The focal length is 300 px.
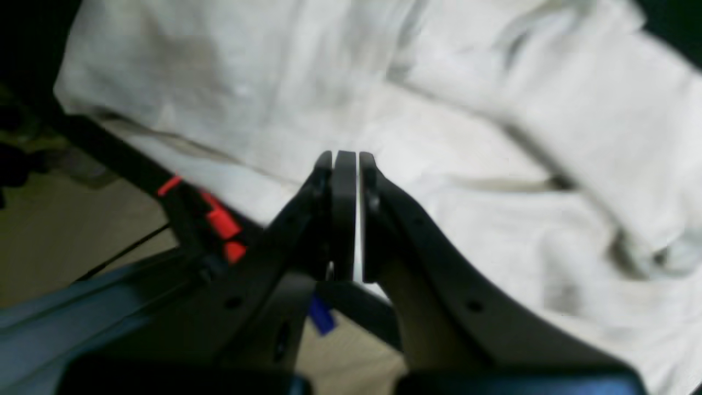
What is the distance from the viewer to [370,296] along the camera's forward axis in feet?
0.677

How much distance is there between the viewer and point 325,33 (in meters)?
0.189

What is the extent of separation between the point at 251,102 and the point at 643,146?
0.784ft

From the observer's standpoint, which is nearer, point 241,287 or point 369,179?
point 241,287

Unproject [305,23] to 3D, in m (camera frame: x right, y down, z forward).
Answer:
(-0.029, -0.110, 0.188)

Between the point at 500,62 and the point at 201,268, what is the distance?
0.741 feet

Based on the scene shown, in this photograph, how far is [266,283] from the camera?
0.205 ft

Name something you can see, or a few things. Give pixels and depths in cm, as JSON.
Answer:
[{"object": "T-shirt", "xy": [466, 165], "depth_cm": 19.4}]

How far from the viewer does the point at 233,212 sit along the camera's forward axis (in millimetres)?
203

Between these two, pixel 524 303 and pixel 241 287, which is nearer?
pixel 241 287

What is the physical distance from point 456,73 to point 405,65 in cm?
3.3

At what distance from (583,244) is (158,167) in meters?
0.284

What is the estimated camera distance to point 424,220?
0.271 feet

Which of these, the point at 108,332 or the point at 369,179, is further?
the point at 108,332

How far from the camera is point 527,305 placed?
19.5 cm

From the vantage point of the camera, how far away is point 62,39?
20.0 cm

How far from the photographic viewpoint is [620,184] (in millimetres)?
175

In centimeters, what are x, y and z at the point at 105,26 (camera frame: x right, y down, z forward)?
(-14.3, -10.0, 17.2)
